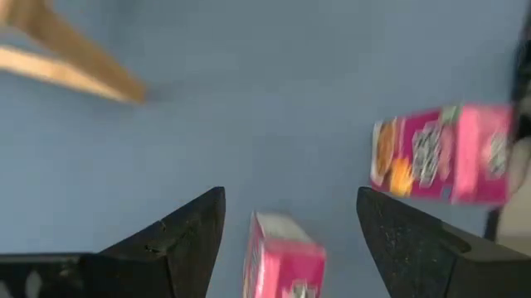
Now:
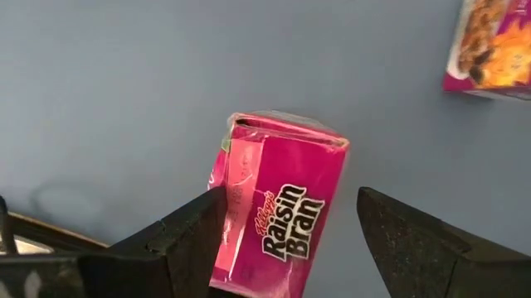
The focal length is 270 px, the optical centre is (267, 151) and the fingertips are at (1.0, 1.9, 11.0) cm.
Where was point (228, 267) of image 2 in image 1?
out of view
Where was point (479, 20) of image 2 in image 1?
[382, 151]
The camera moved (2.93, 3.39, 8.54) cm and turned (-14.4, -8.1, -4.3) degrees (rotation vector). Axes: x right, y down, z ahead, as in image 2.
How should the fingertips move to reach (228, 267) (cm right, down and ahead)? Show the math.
In image 1: out of view, so can't triangulate
Depth by eye ≈ 10.6 cm
Right of the camera = (x - centre x) × depth / focal length = (228 - 267) × 10.6 / 270 = -1.5 cm
Down from the camera = (y - centre y) × depth / focal length = (267 - 151) × 10.6 / 270 = 4.6 cm
From the fingertips = (right, down, depth) - fingertips = (-1.5, 4.6, 10.6) - (1.0, 1.9, 11.0) = (-2.5, 2.7, -0.4) cm
Between the fingers? no
